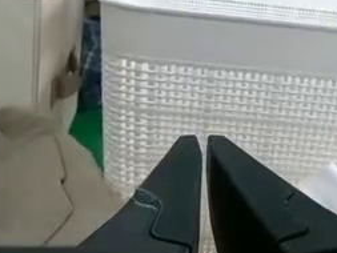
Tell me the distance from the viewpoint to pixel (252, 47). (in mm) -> 184 millimetres
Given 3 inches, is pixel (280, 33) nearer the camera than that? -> no
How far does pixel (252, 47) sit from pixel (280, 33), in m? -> 0.013 metres
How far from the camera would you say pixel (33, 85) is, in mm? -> 304 millimetres
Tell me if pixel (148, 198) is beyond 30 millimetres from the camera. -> yes
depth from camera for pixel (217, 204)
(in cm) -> 9.1 centimetres
